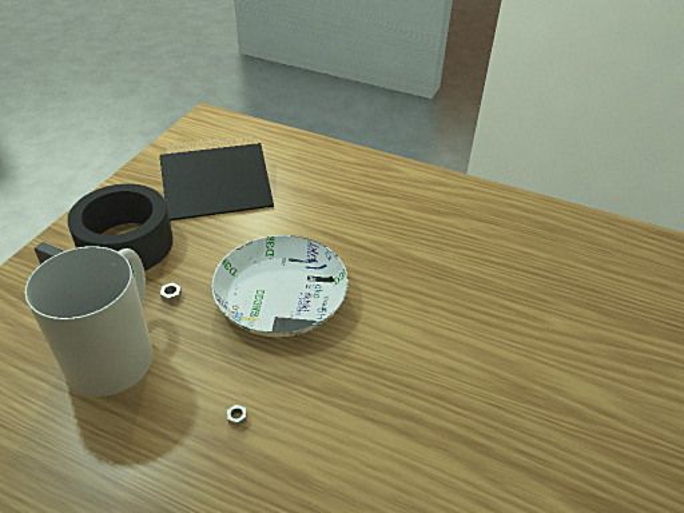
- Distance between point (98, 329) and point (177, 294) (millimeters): 143mm
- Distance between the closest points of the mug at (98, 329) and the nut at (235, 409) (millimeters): 94mm
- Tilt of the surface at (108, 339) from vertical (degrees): 1°
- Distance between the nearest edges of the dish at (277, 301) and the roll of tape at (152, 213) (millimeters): 76mm
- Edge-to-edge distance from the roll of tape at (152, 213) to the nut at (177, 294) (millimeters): 42mm
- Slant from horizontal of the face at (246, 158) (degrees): 19°
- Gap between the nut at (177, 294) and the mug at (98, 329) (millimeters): 27mm
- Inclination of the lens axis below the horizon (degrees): 43°
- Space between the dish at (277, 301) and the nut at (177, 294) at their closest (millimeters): 38mm
